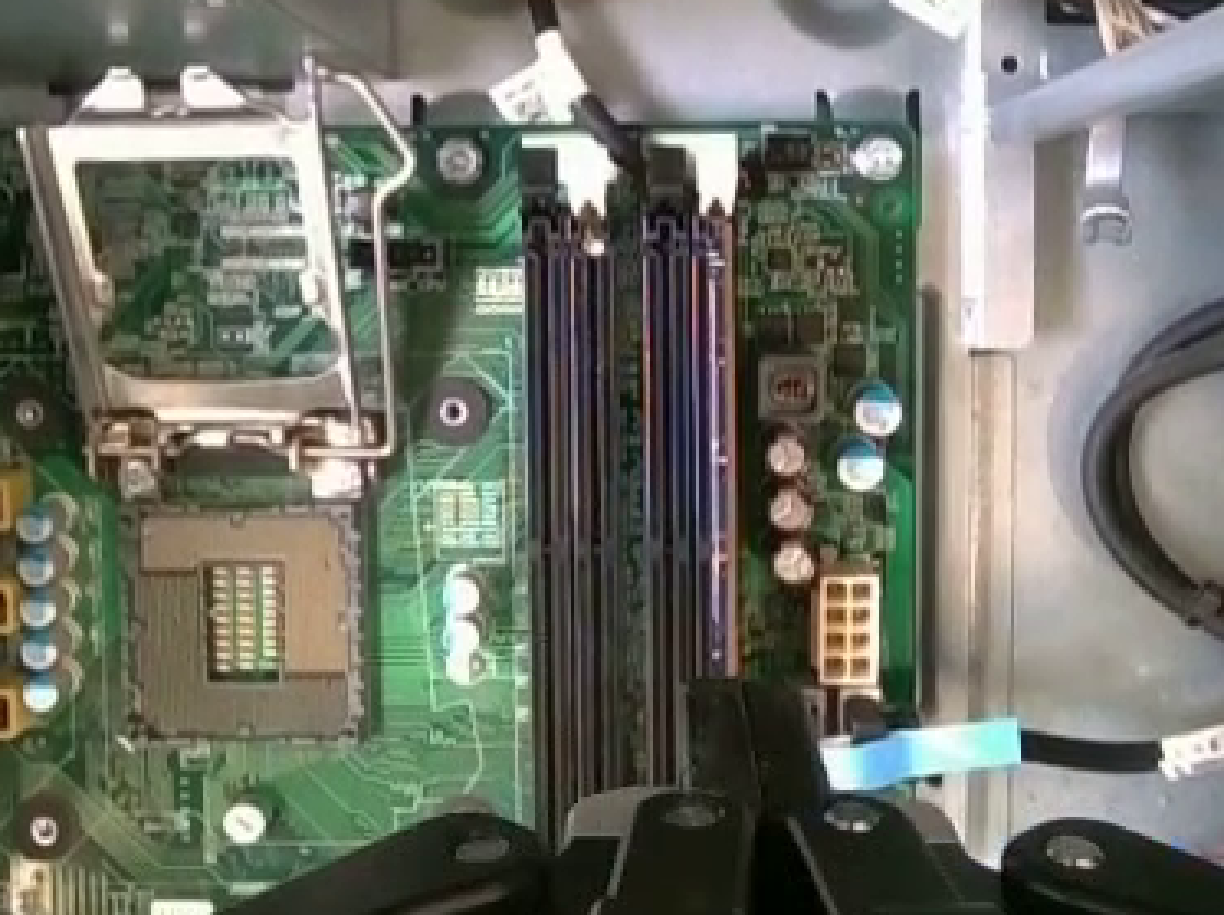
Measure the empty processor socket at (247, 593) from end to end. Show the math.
Physical size ≈ 3.9 cm
Opposite edges: (247, 516), (247, 736)
Size in the image = 736 − 516 = 220 px
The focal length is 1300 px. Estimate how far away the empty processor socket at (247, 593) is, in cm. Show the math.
Distance = focal length × physical size / size in the image = 1300 × 3.9 / 220 = 23.0 cm
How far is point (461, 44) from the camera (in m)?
0.23
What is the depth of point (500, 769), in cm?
23.1
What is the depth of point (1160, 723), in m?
0.24
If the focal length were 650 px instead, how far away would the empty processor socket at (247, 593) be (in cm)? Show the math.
Distance = focal length × physical size / size in the image = 650 × 3.9 / 220 = 11.5 cm
